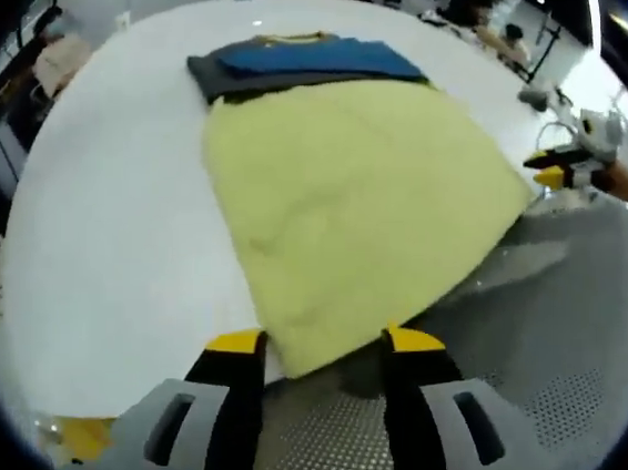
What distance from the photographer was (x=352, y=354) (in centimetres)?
13.2

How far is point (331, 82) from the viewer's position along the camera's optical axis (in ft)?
0.80

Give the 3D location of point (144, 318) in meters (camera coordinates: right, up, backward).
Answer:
(-0.111, -0.055, -0.118)

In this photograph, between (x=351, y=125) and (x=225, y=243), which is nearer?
(x=225, y=243)

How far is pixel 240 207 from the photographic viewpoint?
15.9 cm

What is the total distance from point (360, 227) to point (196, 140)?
0.523 ft

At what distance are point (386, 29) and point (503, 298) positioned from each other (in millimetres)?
722

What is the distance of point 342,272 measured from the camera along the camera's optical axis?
0.495ft

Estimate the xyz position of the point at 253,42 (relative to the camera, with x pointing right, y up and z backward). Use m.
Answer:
(-0.101, 0.304, -0.273)

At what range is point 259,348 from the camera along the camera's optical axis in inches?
3.49

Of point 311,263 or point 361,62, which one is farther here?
point 361,62

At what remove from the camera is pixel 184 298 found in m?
0.13

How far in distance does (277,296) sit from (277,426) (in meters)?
0.08

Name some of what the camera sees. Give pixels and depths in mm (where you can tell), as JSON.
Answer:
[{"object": "yellow mat", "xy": [353, 194], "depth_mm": 177}, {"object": "grey mesh chair", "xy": [540, 327]}, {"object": "folded blue garment", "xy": [318, 58], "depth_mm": 259}, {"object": "dark grey template", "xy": [210, 77], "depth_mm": 212}]

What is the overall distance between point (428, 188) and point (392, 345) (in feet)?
0.51

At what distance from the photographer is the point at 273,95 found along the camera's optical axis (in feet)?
0.70

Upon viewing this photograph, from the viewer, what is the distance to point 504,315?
155mm

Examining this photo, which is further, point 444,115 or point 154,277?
point 444,115
